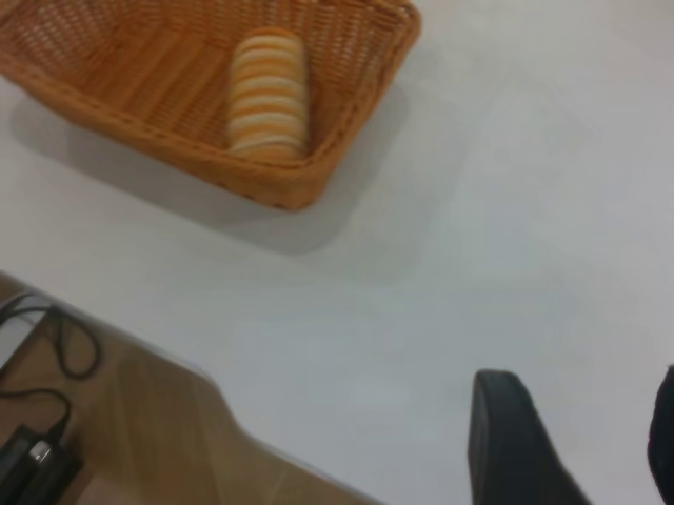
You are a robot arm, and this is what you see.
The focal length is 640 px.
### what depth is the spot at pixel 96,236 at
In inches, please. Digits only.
18.8

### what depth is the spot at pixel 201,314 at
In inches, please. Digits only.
17.7

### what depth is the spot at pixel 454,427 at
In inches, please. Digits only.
16.4

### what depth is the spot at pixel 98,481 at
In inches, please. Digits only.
48.9

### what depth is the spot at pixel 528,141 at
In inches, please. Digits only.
21.4

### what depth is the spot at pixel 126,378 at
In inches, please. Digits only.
52.9

